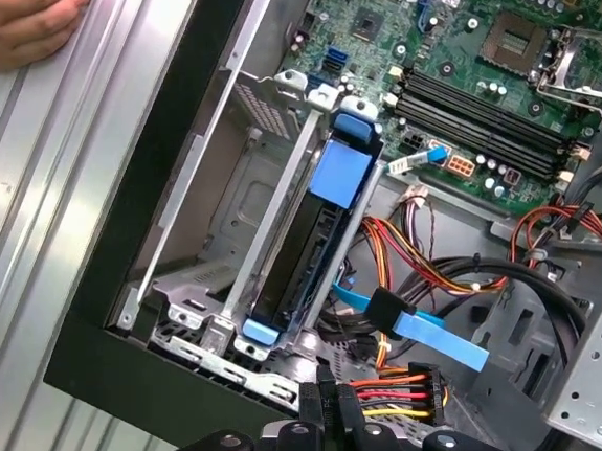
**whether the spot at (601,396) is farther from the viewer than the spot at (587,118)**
no

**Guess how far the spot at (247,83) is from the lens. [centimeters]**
approx. 21 cm

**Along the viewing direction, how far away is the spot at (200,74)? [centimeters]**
approx. 18 cm

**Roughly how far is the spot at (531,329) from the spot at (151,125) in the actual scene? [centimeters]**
approx. 27 cm

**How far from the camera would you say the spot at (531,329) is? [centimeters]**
approx. 28 cm

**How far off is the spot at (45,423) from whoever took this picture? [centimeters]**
approx. 37 cm

